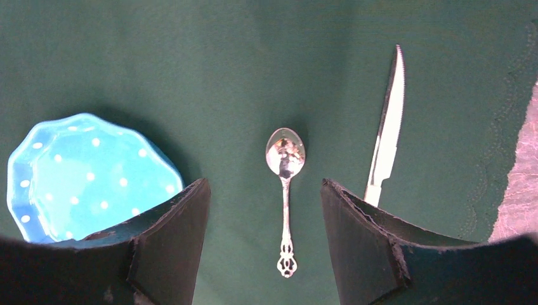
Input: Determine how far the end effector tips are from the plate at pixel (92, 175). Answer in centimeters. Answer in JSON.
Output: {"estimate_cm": 21.8}
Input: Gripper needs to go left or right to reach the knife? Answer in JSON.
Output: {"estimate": "right"}
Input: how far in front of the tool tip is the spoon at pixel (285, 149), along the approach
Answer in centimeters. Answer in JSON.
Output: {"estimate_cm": 6.9}
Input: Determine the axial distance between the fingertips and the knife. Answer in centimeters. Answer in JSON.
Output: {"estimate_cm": 9.7}
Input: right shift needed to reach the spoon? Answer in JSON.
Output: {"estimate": true}
